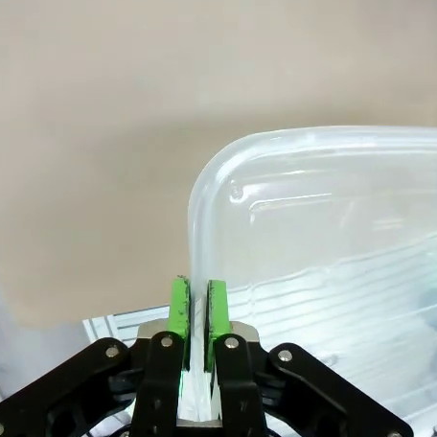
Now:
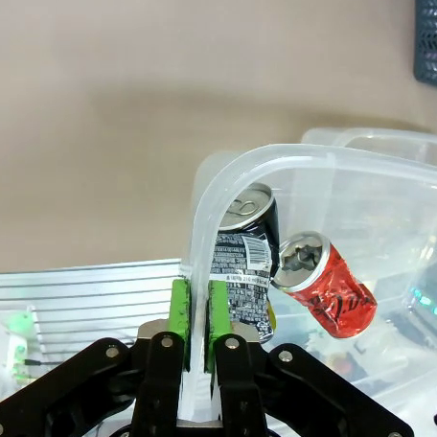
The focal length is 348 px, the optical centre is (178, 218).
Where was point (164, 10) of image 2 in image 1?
[347, 17]
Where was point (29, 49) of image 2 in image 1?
[241, 59]
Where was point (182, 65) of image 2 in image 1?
[371, 66]
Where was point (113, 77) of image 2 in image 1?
[321, 81]
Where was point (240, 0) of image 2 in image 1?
[396, 5]
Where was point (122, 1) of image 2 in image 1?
[313, 11]
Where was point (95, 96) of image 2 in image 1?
[309, 100]
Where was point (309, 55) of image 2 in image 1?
out of view
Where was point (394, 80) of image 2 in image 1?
out of view
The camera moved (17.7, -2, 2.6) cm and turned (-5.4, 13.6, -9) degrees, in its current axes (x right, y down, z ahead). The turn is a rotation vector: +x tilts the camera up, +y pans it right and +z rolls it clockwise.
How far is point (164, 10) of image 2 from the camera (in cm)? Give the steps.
In image 1: (347, 17)
Lens distortion: too large to triangulate
Estimated depth ~ 33.3 cm
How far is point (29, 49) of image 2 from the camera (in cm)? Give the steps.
In image 1: (241, 59)
Lens distortion: too large to triangulate
Estimated depth ~ 32.0 cm
